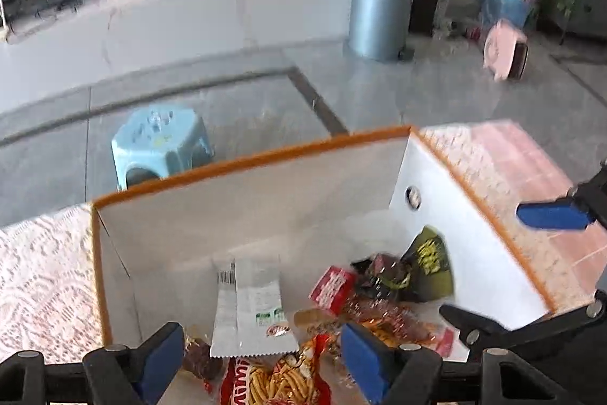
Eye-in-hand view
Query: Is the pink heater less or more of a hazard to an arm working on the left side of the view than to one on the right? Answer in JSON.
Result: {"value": "less"}
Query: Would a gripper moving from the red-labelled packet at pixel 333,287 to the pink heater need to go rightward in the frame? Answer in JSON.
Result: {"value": "yes"}
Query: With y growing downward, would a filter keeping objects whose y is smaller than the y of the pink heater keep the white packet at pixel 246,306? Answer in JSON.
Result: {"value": "no"}
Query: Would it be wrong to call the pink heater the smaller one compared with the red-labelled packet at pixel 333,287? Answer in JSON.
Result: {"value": "yes"}
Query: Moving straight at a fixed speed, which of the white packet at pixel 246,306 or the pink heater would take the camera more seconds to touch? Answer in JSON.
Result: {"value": "the pink heater"}
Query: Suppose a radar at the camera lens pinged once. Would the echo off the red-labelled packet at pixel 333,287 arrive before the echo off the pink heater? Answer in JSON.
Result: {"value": "yes"}
